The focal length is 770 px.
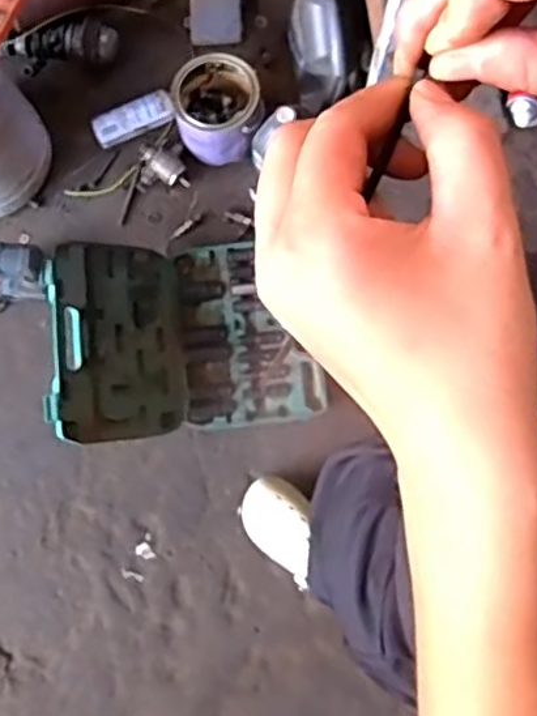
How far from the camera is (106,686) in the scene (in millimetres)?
1324

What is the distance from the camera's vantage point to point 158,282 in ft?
4.430

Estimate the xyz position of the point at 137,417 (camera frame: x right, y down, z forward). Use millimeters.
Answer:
(-215, 86, 1292)

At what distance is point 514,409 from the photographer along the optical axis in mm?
231

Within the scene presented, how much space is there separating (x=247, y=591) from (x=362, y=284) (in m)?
1.201

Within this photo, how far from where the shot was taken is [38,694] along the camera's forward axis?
1.322m

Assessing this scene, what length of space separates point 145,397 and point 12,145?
477 millimetres

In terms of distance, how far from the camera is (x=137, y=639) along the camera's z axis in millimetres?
1336

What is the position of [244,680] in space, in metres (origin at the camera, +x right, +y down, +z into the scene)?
(-0.043, 0.481, 1.341)

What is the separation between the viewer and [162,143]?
136.9 centimetres

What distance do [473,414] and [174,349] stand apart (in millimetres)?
1149

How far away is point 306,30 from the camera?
1220mm

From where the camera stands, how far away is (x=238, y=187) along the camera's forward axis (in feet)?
4.715

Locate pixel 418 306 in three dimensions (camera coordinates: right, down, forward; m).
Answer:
(0.041, -0.016, 0.221)

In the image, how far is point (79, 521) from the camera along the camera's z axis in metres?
1.353

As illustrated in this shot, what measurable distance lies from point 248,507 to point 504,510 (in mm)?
1151
